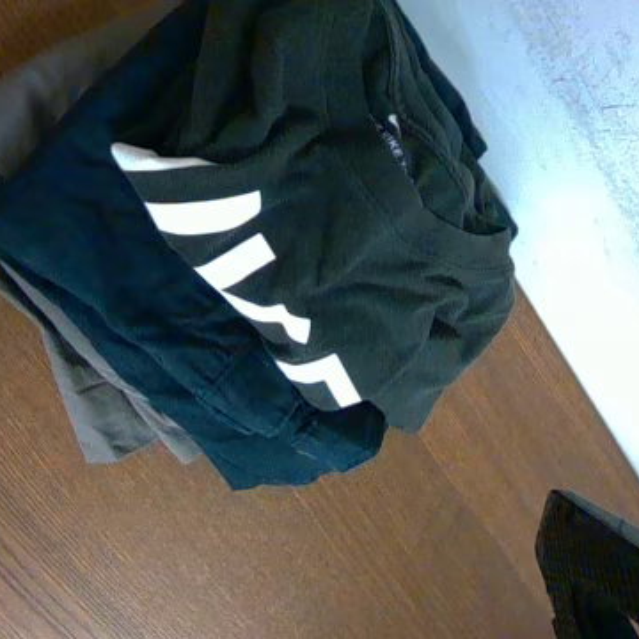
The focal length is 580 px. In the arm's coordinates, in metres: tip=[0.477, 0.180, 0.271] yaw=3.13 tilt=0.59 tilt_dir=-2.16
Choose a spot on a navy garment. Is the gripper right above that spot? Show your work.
Navy garment: pixel (59, 222)
Spot straight below the gripper: (112, 389)
Gap right in the picture ~ -0.031 m
Gap up in the picture ~ 0.086 m
Picture right, in the arm's axes = (cos(yaw), sin(yaw)) = (cos(3.13), sin(3.13)) = (-1.000, 0.012)
Picture up, in the arm's axes = (-sin(yaw), cos(yaw)) = (-0.012, -1.000)
Move = gap right * picture right + gap up * picture up = -0.031 * (-1.000, 0.012) + 0.086 * (-0.012, -1.000) = (0.030, -0.086) m
New position = tip + move = (0.477, 0.180) + (0.030, -0.086) = (0.507, 0.094) m
Length of the move = sqrt(0.030**2 + (-0.086)**2) = 0.091 m
Lined up (within 0.02 m)? 0.091 >= 0.02, so no
